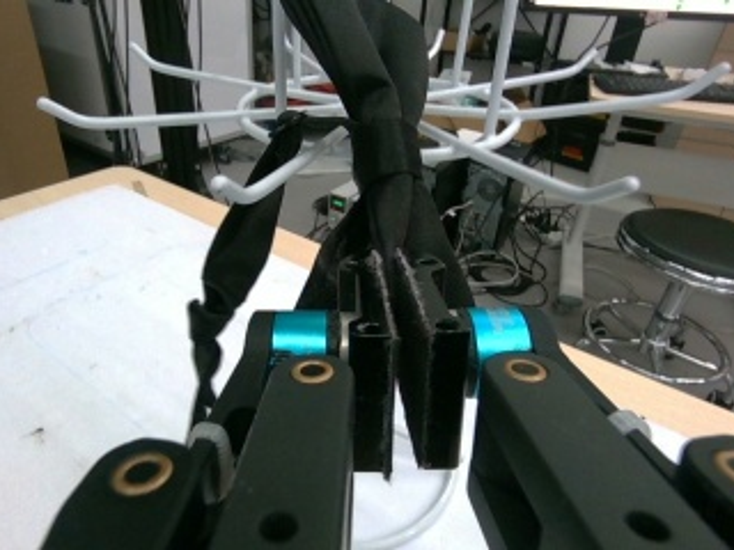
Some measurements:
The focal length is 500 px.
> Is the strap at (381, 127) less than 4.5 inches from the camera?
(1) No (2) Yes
1
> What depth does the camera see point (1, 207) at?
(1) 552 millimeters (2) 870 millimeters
1
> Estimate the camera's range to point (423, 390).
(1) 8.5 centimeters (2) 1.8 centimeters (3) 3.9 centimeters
1
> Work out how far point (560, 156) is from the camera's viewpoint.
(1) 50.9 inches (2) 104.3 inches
2
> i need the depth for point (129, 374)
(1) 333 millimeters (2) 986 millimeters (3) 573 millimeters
1
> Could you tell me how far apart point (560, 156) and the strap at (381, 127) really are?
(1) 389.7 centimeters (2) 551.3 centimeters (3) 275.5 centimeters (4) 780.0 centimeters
3
